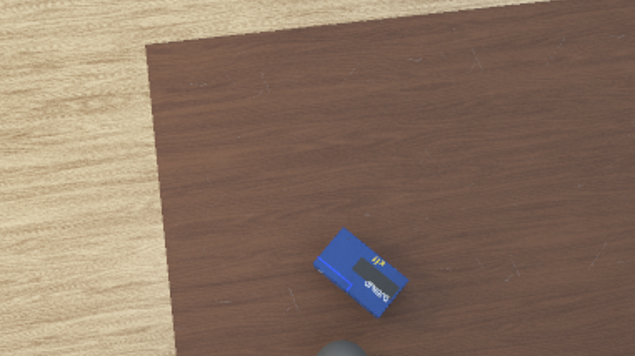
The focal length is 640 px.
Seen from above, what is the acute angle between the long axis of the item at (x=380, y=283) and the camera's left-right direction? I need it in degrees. 40°
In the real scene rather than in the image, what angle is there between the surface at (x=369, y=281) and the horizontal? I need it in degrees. 0°
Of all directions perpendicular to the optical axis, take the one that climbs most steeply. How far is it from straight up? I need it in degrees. 76°
